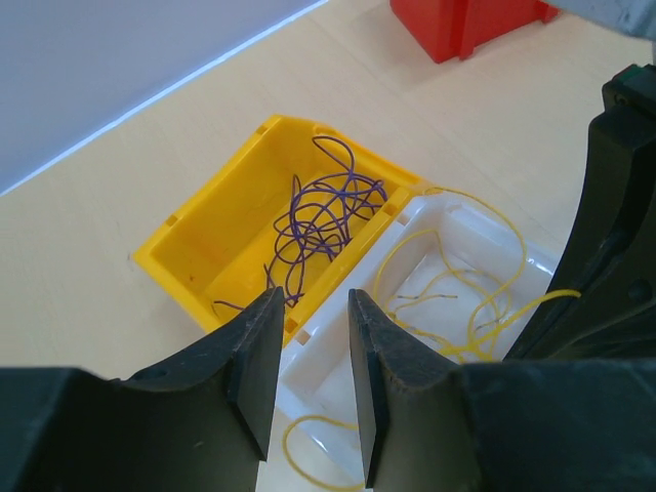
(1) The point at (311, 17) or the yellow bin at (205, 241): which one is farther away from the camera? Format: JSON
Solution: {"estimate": "point at (311, 17)"}
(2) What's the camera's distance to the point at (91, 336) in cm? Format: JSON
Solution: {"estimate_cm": 32.3}
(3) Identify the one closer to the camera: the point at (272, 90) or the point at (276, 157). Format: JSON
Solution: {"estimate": "point at (276, 157)"}
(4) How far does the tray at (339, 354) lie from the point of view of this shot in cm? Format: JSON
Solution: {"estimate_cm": 26.9}
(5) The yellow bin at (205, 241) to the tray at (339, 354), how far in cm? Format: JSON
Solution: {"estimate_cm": 12.4}
